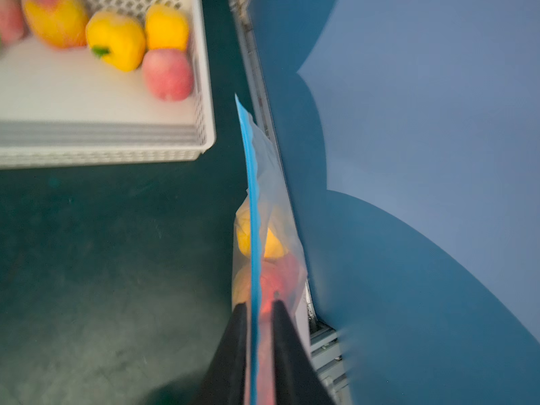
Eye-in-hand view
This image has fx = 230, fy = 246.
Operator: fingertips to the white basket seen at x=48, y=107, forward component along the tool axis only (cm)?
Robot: ~28.5cm
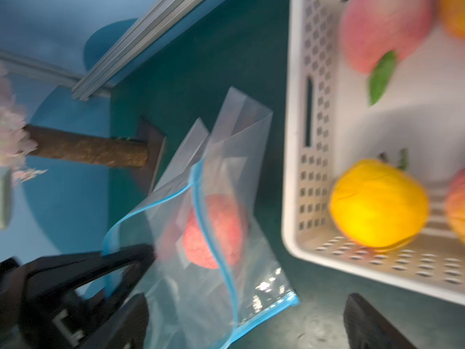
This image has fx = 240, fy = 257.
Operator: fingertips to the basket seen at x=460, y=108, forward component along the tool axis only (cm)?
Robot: ~14.2cm
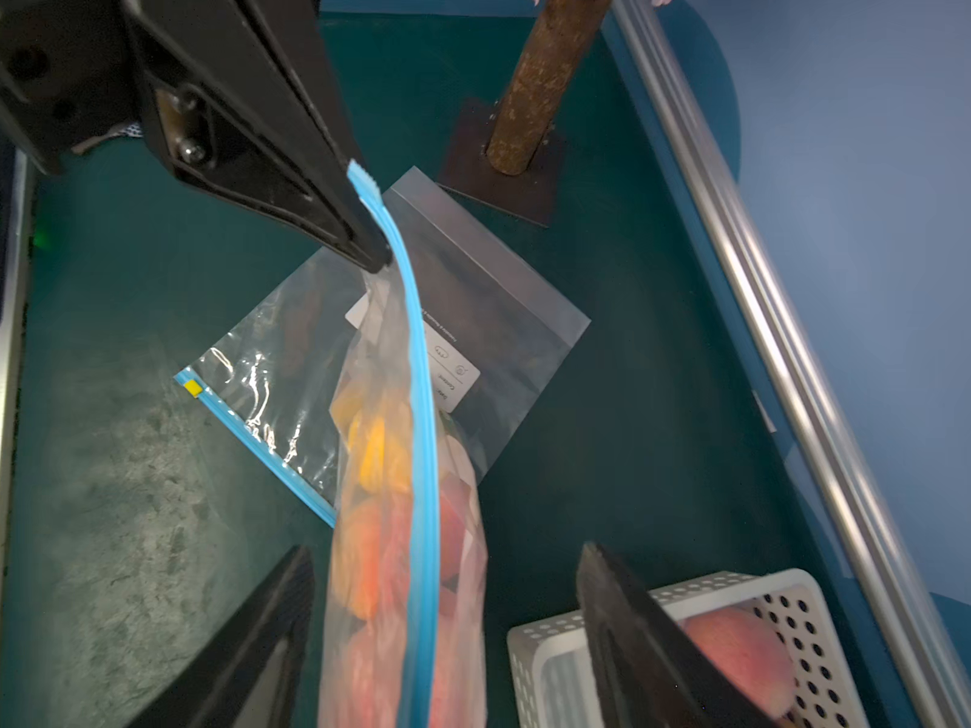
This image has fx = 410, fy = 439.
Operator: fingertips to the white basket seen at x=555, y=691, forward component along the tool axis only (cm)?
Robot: ~12.6cm
